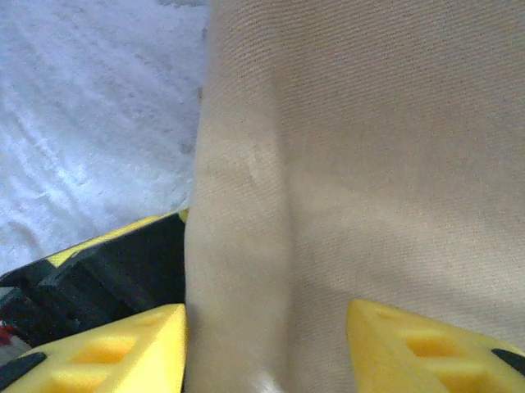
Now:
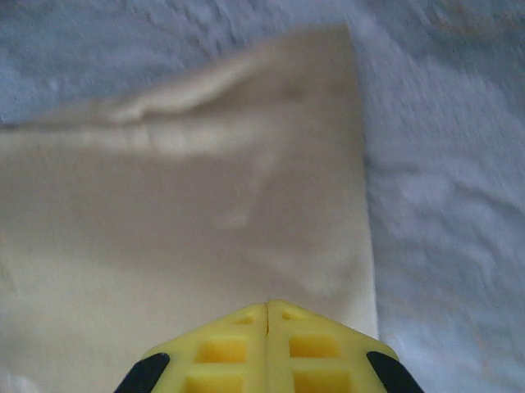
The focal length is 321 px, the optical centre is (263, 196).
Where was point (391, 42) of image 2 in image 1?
out of view
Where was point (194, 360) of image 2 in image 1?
on the gripper
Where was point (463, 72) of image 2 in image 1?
out of view
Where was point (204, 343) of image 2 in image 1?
on the gripper
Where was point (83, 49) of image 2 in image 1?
out of view
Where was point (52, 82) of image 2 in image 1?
out of view
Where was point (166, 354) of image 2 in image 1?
on the gripper
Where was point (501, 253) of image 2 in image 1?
out of view
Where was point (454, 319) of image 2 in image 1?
out of view
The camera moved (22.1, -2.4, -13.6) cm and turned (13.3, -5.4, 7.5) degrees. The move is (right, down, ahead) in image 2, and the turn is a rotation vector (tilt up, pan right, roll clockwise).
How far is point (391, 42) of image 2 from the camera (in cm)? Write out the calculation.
In image 1: out of view, so can't triangulate
Depth: about 16.8 cm
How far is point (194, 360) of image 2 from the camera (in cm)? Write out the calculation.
In image 1: it moves with the camera, so can't triangulate
Depth: about 6.4 cm
